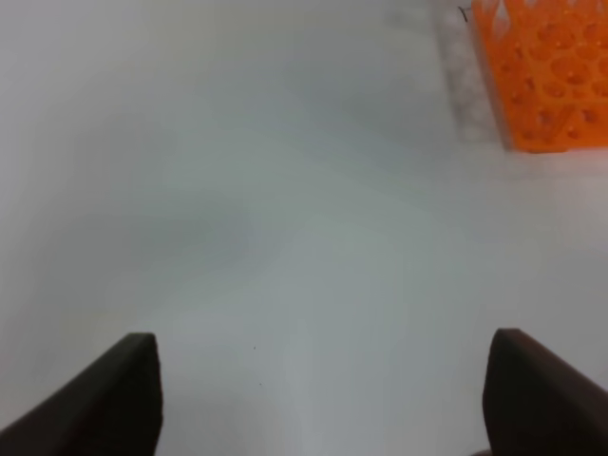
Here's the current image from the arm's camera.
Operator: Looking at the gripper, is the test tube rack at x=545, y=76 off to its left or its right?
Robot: That's right.
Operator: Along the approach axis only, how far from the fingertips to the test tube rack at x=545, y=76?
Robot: Estimated 310 millimetres.
